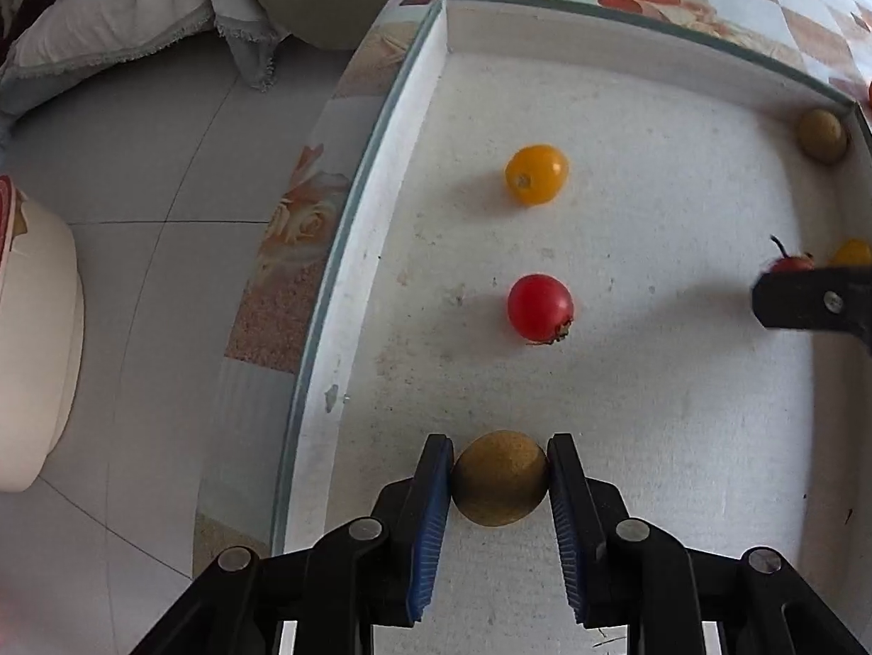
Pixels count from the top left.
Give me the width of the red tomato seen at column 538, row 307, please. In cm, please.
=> 2.0 centimeters
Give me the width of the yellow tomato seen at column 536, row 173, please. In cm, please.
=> 2.2 centimeters
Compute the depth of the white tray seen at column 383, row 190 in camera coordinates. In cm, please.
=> 14.0 centimeters
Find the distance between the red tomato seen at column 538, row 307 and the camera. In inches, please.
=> 4.9 inches
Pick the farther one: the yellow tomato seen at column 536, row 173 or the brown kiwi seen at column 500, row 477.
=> the yellow tomato
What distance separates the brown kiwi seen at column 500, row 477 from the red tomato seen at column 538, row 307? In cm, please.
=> 4.9 centimeters
